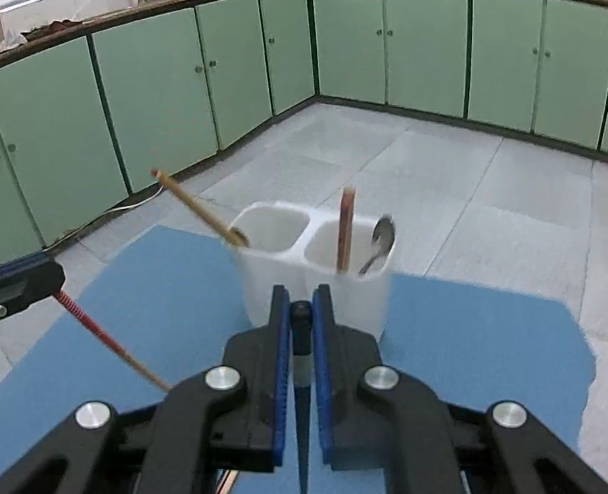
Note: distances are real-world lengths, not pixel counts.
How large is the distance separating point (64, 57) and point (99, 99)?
0.217m

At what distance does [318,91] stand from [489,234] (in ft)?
4.997

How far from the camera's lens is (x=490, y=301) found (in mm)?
438

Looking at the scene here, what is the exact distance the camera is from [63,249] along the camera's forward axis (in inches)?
55.91

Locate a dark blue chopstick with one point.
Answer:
(301,419)

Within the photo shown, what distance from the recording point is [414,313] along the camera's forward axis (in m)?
0.437

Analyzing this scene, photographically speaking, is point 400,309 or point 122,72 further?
point 122,72

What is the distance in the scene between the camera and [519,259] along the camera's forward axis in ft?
3.926

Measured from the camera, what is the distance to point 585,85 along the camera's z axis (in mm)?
1463

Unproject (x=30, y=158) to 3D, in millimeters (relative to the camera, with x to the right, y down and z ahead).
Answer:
(-937, -276, 1173)

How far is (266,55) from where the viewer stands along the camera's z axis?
1.928 m

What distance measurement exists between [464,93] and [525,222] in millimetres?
869

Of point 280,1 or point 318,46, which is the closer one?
point 280,1

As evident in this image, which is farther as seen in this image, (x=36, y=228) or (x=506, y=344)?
(x=36, y=228)

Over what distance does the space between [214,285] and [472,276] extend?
0.914m

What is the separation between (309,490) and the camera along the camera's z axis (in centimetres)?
29.8

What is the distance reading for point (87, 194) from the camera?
141.9 cm

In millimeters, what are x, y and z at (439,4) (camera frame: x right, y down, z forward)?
(660, -1144, 1664)

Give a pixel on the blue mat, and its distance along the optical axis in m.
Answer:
[467, 363], 0.379 m
